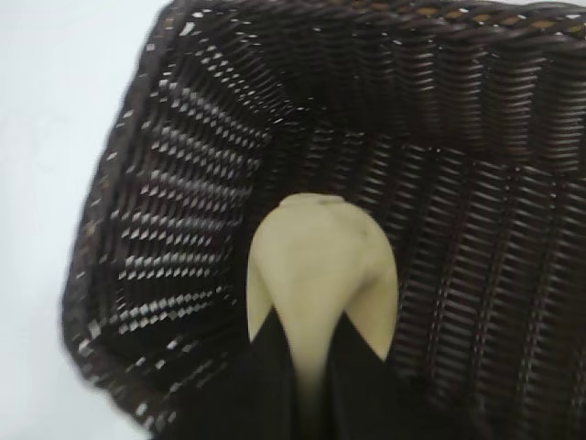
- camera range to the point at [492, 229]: 24.5 cm
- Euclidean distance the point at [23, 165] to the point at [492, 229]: 34.0 cm
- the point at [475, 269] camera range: 24.4 cm
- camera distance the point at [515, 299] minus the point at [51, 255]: -10.3 cm
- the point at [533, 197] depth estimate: 24.2 cm
